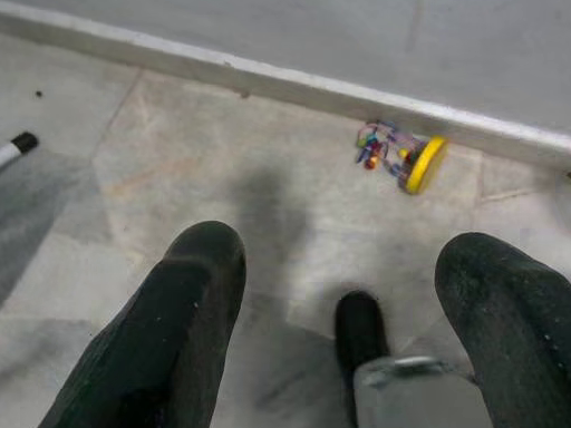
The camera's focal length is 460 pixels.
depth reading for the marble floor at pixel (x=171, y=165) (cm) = 72.0
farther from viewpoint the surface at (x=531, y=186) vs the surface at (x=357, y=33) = surface at (x=531, y=186)
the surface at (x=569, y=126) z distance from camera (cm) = 52.8
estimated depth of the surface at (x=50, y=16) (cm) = 68.6
